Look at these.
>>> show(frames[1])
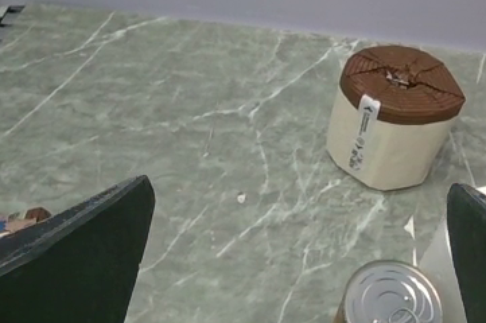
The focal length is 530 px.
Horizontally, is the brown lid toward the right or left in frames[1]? Right
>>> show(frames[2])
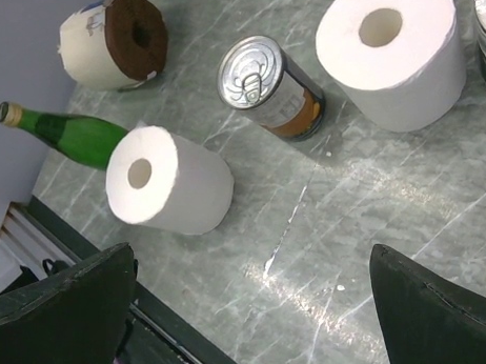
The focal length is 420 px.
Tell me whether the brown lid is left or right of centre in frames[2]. Left
